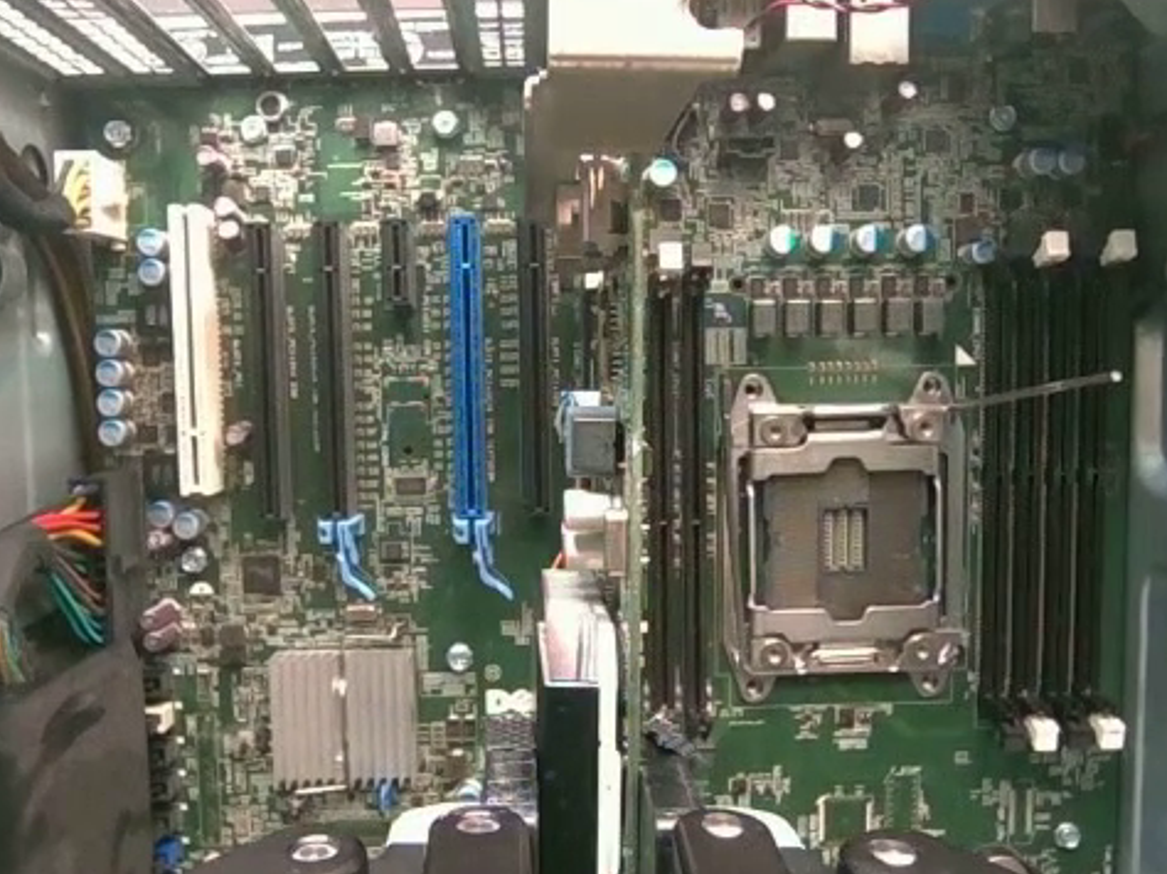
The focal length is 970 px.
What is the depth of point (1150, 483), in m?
0.295
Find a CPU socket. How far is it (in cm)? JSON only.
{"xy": [843, 503], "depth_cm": 30.1}
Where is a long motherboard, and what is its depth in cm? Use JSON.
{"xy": [875, 249], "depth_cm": 29.2}
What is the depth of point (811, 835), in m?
0.311
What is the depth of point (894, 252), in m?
0.297
